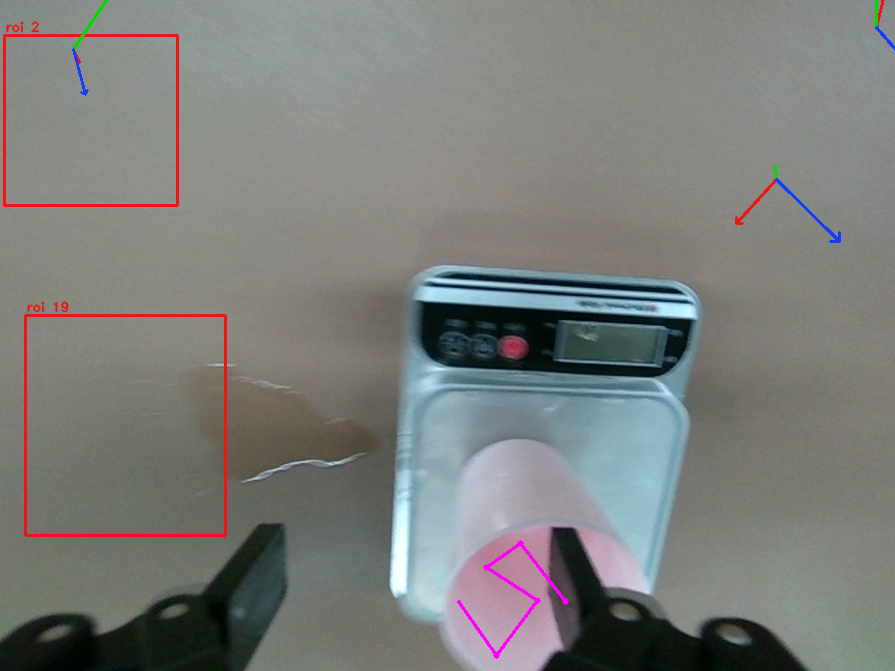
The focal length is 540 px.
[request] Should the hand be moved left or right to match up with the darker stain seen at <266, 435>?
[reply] Left.
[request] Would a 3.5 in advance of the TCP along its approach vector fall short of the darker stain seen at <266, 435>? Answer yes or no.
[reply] Yes.
